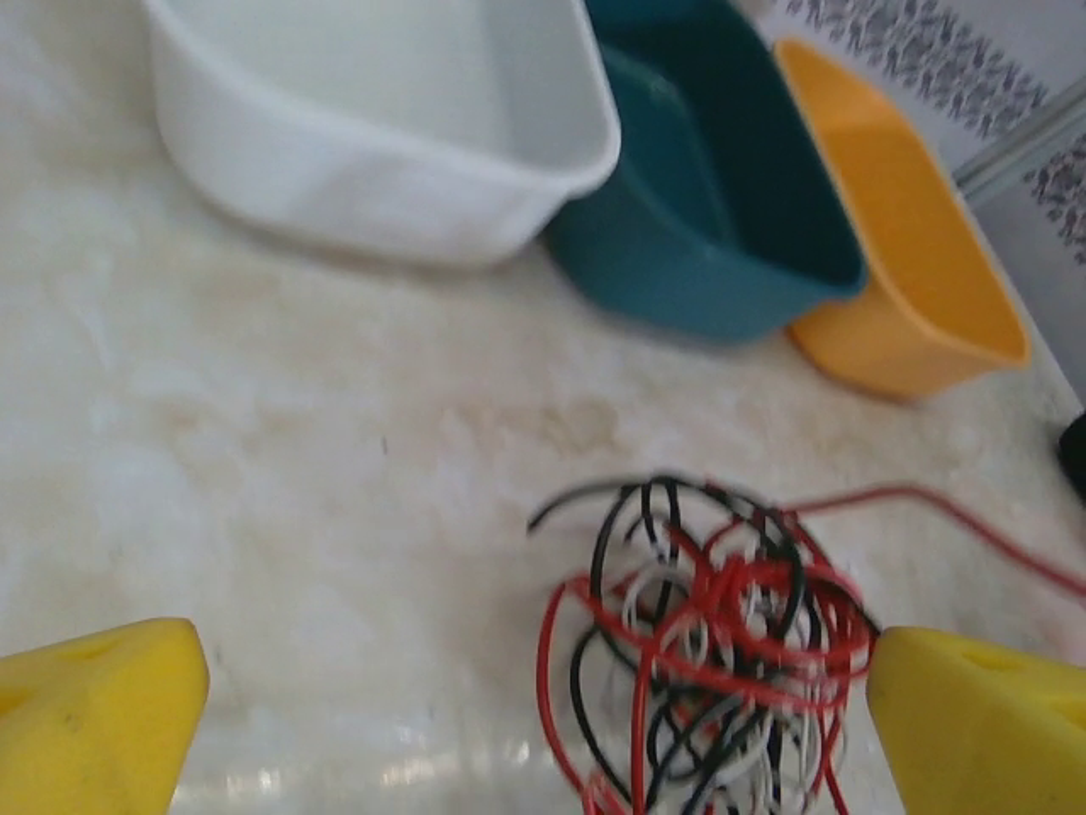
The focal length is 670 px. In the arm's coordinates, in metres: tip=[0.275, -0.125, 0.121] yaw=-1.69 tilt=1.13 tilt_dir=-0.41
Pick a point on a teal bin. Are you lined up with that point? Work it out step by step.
Teal bin: at (691, 255)
Spot straight below the gripper: (312, 746)
Gap right in the picture: about 0.095 m
Gap up in the picture: about 0.174 m
Picture right, in the arm's axes = (cos(yaw), sin(yaw)) = (cos(-1.69), sin(-1.69)) = (-0.119, -0.993)
Picture up, in the arm's axes = (-sin(yaw), cos(yaw)) = (0.993, -0.119)
Move = gap right * picture right + gap up * picture up = 0.095 * (-0.119, -0.993) + 0.174 * (0.993, -0.119) = (0.161, -0.115) m
Goal = tip + move = (0.275, -0.125) + (0.161, -0.115) = (0.436, -0.240) m
Length of the move = sqrt(0.161^2 + (-0.115)^2) = 0.198 m
Lined up (within 0.02 m)? 0.198 >= 0.02, so no
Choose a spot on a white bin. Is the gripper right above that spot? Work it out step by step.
White bin: at (397, 85)
Spot straight below the gripper: (312, 746)
Gap right in the picture: about -0.017 m, after correcting for the viewing angle (in raw pixels, the point is right of the landing spot)
Gap up in the picture: about 0.269 m
Picture right, in the arm's axes = (cos(yaw), sin(yaw)) = (cos(-1.69), sin(-1.69)) = (-0.119, -0.993)
Picture up, in the arm's axes = (-sin(yaw), cos(yaw)) = (0.993, -0.119)
Move = gap right * picture right + gap up * picture up = -0.017 * (-0.119, -0.993) + 0.269 * (0.993, -0.119) = (0.269, -0.015) m
Goal = tip + move = (0.275, -0.125) + (0.269, -0.015) = (0.544, -0.140) m
Length of the move = sqrt(0.269^2 + (-0.015)^2) = 0.269 m
Lined up (within 0.02 m)? 0.269 >= 0.02, so no
